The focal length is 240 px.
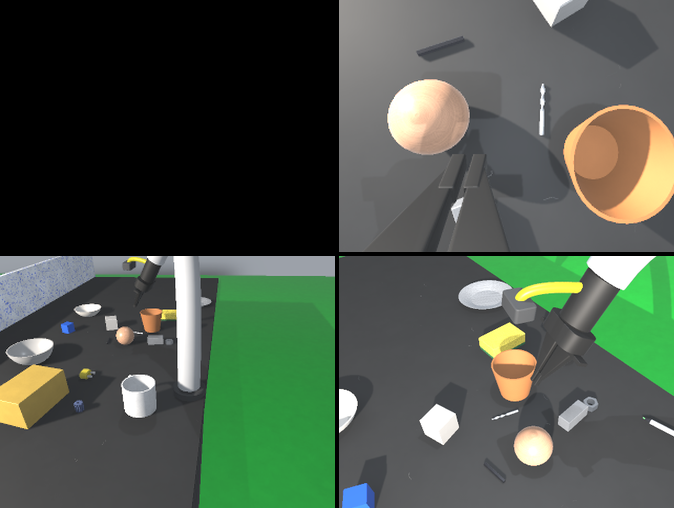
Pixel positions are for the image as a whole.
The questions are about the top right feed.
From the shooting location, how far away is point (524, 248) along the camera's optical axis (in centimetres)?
25.7

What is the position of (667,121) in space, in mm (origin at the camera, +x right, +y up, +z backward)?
(186, 5, -254)

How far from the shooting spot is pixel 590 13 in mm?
254

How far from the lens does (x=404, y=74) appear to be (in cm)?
25.7

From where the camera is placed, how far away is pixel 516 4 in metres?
0.25

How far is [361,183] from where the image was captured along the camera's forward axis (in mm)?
258

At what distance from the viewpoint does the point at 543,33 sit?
0.835 feet

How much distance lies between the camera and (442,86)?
206 millimetres

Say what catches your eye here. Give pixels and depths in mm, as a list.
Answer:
- cup [622,163]: 241 mm
- ball [428,117]: 191 mm

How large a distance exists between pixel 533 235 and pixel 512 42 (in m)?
0.20

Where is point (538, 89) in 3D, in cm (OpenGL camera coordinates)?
(3.6, 4.1, -25.5)

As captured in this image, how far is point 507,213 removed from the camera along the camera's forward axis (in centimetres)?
25.7
